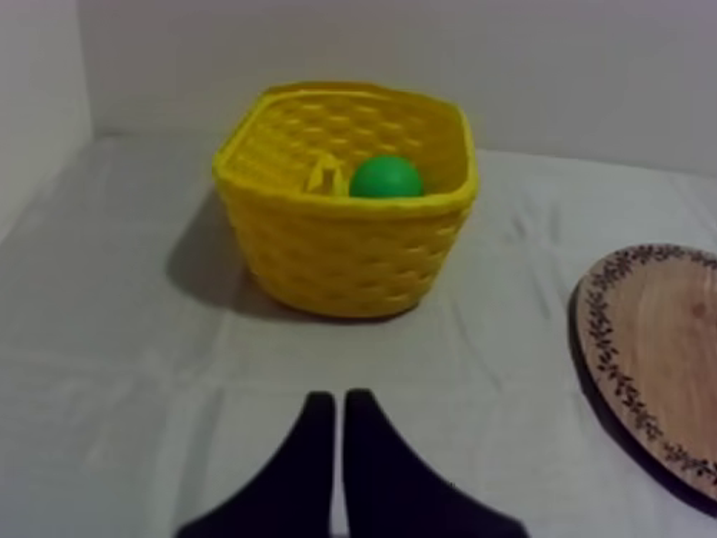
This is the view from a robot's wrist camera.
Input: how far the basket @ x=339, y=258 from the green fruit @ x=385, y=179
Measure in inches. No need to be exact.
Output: About 5 in, straight-line.
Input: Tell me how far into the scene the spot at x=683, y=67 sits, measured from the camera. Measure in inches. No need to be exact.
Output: Its depth is about 25 in.
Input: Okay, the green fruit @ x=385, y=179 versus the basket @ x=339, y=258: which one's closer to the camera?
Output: Looks like the basket.
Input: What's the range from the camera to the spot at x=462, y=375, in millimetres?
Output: Around 387 mm.
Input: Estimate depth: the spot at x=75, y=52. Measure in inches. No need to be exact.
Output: It's about 24 in away.
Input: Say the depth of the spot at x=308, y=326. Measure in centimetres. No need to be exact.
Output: It's roughly 42 cm from the lens.
